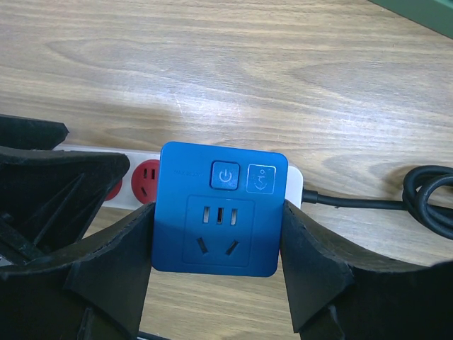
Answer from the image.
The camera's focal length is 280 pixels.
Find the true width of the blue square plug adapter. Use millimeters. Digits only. 56
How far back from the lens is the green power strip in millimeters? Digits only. 190
